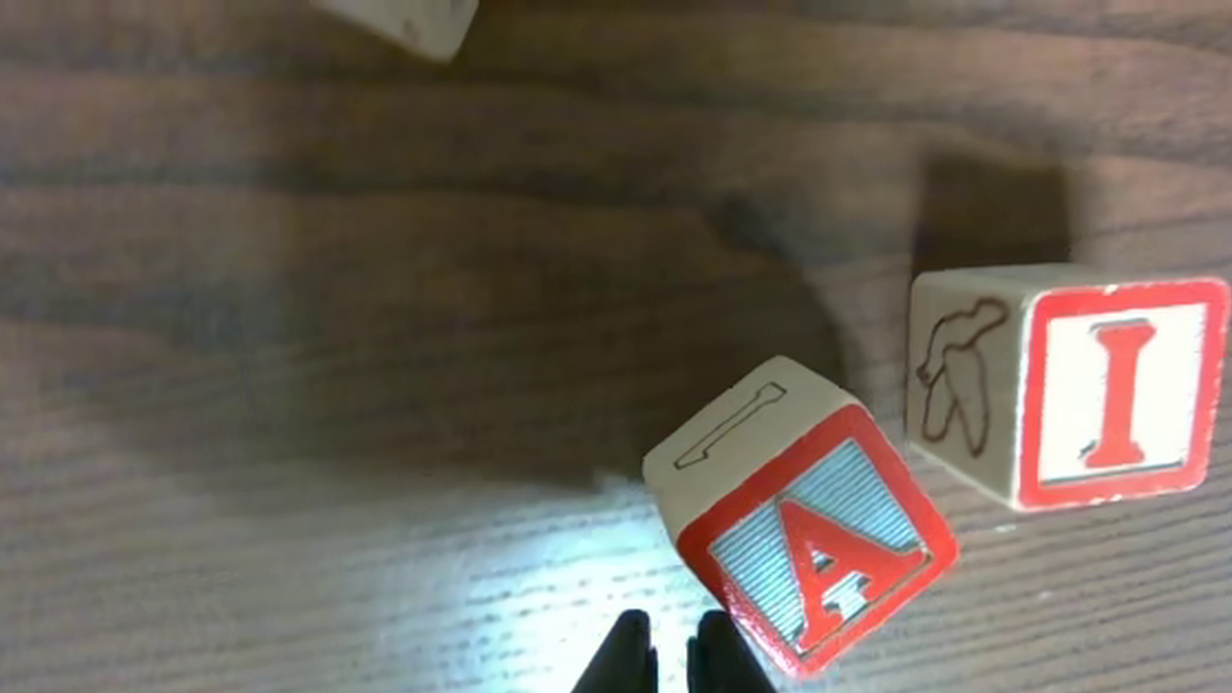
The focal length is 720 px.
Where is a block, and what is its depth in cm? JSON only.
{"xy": [806, 528], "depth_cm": 9.5}
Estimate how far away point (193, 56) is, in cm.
9.2
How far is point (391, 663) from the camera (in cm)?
11.7
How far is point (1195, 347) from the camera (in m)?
0.09
